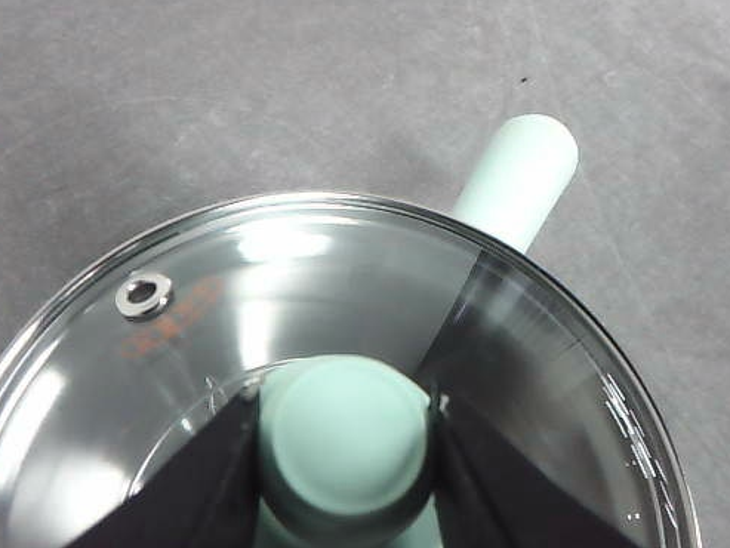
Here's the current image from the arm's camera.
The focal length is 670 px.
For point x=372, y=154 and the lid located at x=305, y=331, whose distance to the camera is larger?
point x=372, y=154
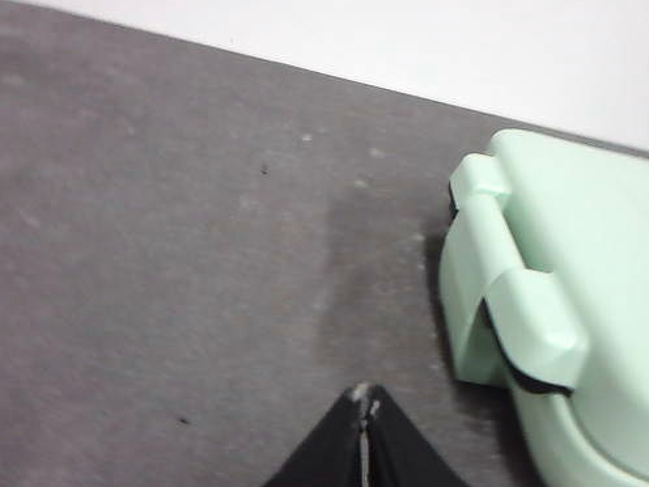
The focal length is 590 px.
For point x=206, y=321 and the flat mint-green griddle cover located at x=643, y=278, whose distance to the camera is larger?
point x=206, y=321
